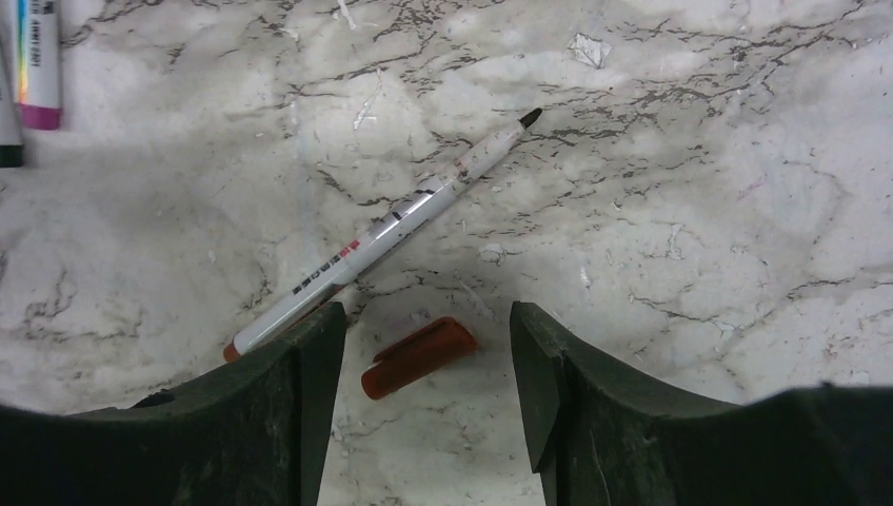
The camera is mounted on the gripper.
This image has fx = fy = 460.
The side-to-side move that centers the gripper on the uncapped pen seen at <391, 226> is 0.4 inches to the left.
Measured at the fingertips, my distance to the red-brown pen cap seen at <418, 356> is 0.7 inches.
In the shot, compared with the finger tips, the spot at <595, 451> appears lower.
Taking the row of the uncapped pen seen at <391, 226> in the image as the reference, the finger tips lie below it.
